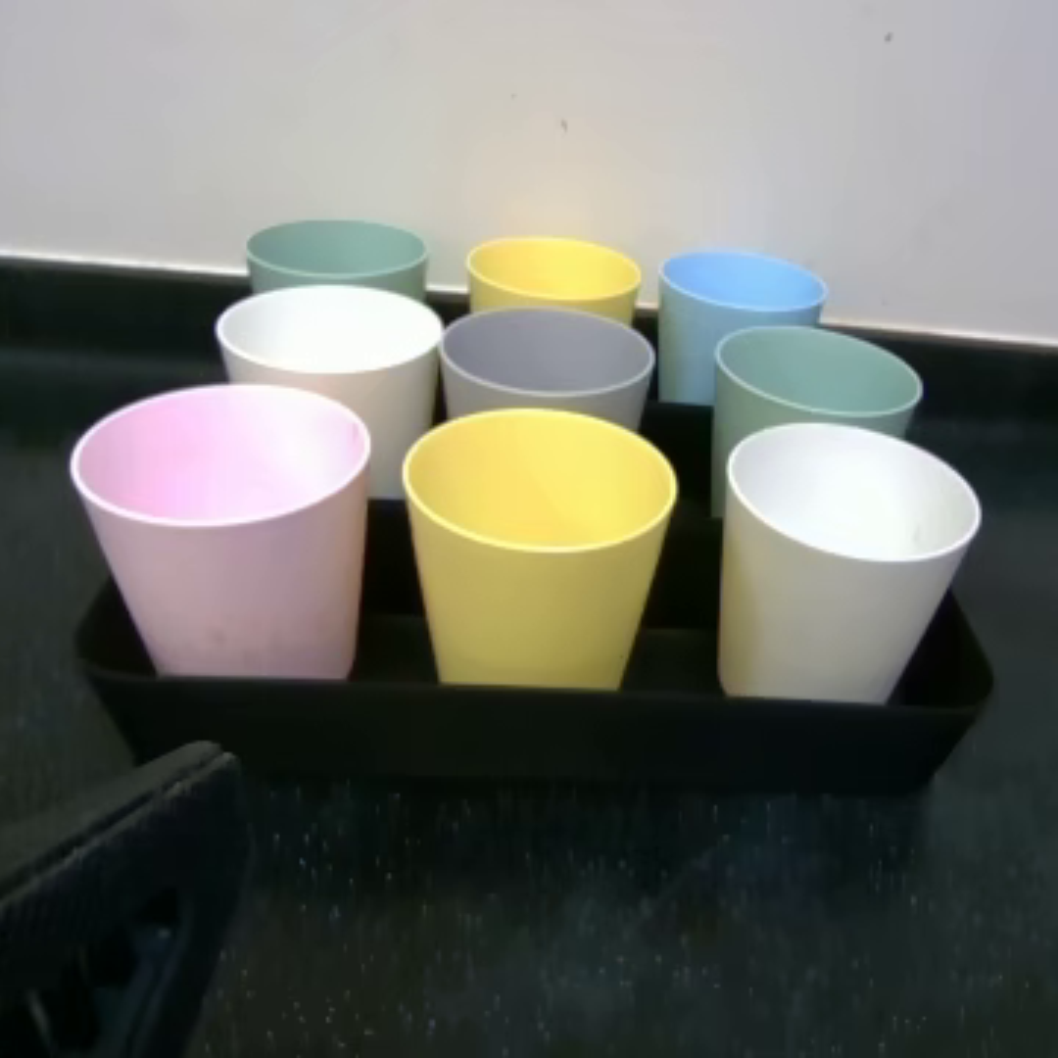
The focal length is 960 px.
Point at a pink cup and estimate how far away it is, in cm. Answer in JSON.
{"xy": [221, 471], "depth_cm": 28.2}
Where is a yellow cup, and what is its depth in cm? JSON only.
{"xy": [542, 486], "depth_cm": 29.2}
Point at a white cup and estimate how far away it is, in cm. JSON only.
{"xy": [850, 518], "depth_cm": 30.0}
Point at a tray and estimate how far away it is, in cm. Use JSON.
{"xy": [398, 724], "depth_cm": 26.2}
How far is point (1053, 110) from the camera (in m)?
0.439
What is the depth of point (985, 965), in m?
0.249
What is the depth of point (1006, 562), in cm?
40.8
